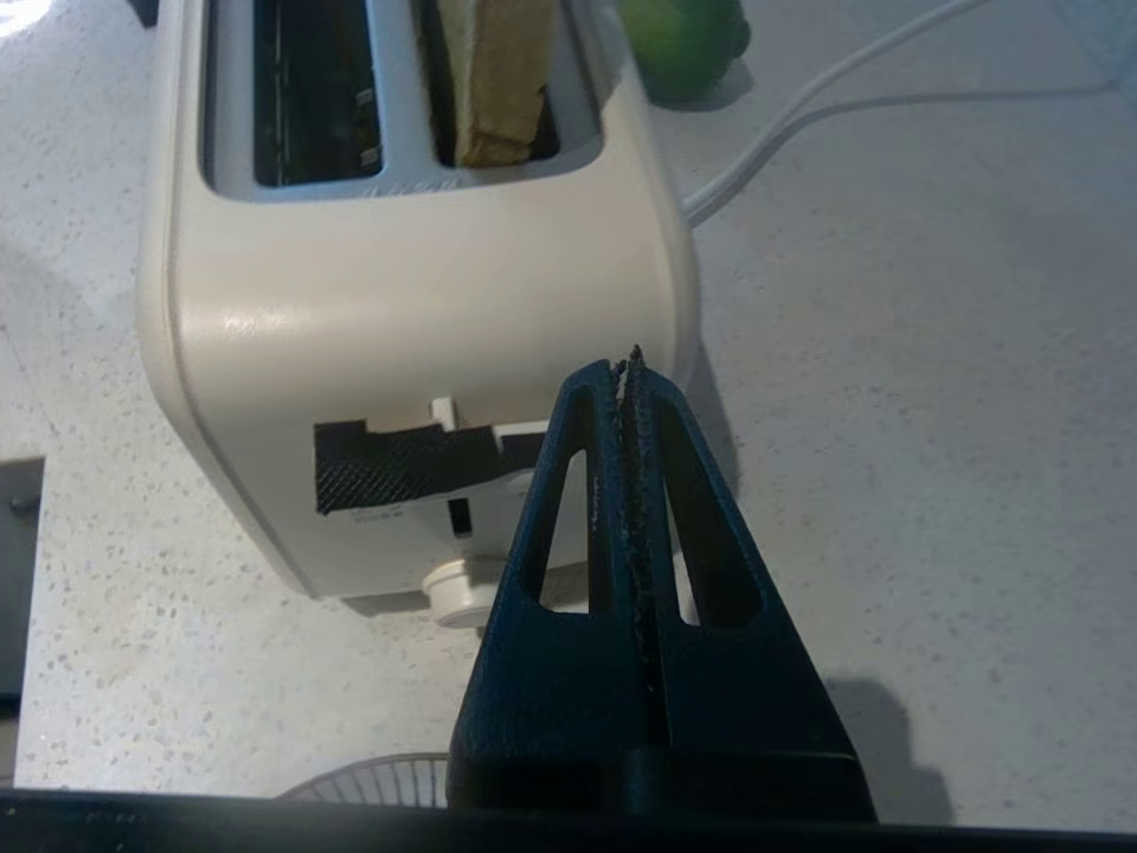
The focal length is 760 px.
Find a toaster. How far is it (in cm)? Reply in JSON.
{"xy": [384, 288], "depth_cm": 15.9}
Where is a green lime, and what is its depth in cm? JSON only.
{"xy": [689, 33], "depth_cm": 38.8}
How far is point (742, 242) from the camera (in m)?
0.391
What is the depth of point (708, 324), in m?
0.366
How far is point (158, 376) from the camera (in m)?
0.158
